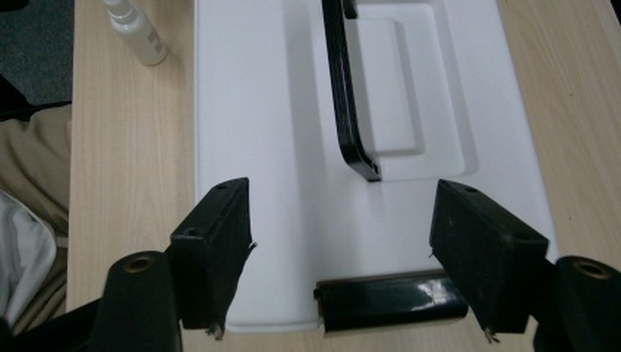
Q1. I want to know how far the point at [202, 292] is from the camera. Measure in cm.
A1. about 6.9 centimetres

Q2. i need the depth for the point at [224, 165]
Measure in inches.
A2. about 6.2 inches

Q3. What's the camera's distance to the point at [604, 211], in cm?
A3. about 31.3 centimetres

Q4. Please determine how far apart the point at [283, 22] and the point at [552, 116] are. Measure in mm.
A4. about 314 millimetres

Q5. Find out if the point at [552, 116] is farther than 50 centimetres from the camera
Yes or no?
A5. no

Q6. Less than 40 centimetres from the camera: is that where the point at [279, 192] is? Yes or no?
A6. yes

